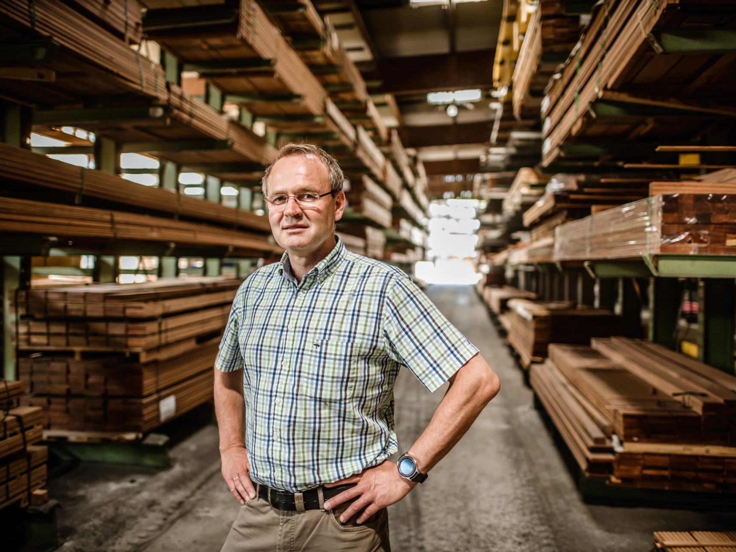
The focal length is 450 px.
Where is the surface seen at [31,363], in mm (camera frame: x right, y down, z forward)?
(-3019, 789, 4095)

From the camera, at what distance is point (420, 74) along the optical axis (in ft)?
32.2

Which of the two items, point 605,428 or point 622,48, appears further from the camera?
point 605,428

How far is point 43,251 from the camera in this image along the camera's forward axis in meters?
2.90

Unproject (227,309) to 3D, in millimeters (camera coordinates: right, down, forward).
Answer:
(-1715, 413, 5498)

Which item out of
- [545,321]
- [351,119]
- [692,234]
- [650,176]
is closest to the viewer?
[692,234]

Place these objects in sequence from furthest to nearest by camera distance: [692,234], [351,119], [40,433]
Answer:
[351,119], [40,433], [692,234]

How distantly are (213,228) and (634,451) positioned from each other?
440 centimetres

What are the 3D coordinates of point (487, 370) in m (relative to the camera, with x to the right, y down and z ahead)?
(0.42, 0.33, 1.56)

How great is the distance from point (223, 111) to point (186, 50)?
1944mm

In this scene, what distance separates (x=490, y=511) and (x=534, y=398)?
275cm

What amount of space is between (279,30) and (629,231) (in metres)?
3.51

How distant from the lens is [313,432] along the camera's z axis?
1.58 metres

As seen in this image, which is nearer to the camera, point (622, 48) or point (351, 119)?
point (622, 48)

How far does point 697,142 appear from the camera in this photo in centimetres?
427

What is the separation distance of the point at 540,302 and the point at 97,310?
7306 mm

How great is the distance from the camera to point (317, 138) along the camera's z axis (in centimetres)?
658

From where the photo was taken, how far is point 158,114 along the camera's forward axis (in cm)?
364

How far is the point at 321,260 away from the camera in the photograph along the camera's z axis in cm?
178

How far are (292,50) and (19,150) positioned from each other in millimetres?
2839

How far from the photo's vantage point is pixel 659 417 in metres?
3.05

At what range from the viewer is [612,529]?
10.3 ft

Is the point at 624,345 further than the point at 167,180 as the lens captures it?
No
